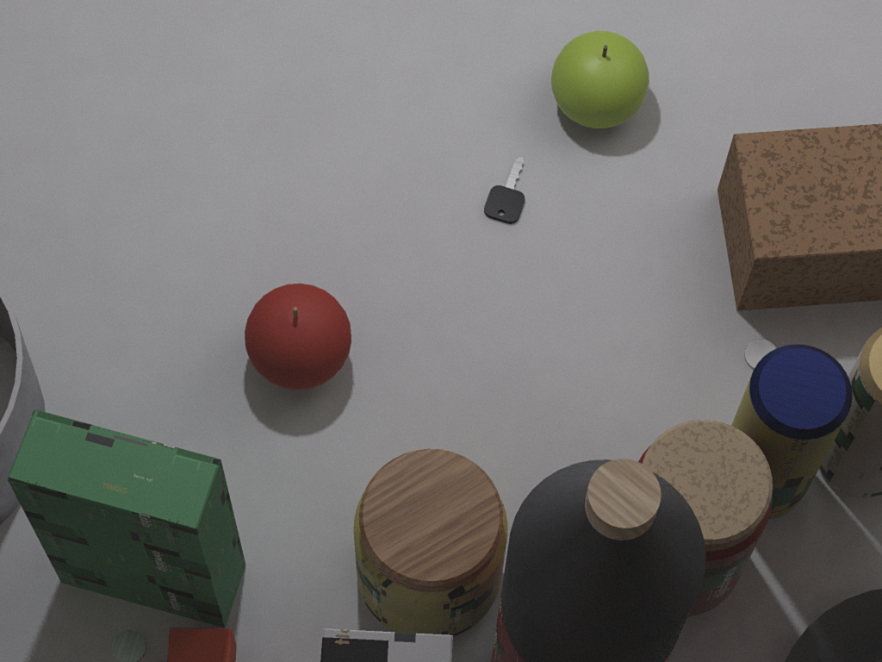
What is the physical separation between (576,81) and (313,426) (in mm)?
259

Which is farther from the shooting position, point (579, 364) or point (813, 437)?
point (579, 364)

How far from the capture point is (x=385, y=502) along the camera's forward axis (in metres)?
1.054

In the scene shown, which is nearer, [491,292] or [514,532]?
[514,532]

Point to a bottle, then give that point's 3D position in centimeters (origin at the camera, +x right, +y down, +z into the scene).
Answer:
[599,568], at (6.7, 10.0, 86.0)

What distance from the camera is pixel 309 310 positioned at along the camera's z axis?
1.146m

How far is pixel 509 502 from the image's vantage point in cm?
116.1

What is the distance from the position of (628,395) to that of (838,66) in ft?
0.868

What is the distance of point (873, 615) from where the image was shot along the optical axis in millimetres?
1121

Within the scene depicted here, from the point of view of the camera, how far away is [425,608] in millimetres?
1065

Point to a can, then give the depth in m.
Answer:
(794, 416), 1.040 m

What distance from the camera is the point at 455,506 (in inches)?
41.50

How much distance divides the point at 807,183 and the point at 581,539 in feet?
1.265

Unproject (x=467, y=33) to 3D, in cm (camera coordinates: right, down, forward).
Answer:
(1.7, -18.8, 128.8)

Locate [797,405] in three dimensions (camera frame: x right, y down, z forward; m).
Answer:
(0.182, 0.038, 1.043)

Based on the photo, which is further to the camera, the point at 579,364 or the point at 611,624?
the point at 579,364

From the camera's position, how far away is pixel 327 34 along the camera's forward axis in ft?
4.218

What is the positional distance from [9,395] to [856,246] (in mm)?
492

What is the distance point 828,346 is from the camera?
1203 mm
